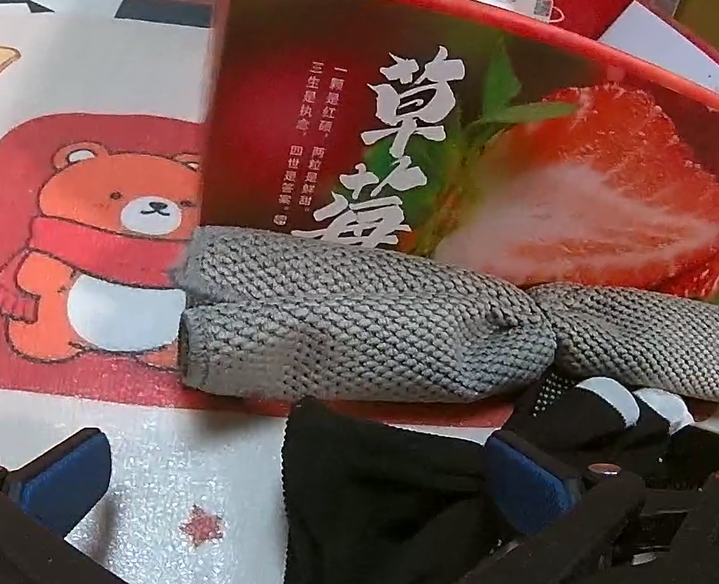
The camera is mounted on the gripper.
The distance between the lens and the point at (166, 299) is 0.21 m.
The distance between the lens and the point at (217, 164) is 0.17 m.
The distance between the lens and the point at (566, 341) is 0.21 m.
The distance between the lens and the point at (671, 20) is 0.33 m.
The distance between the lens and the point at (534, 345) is 0.21 m.
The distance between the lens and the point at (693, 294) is 0.26 m.
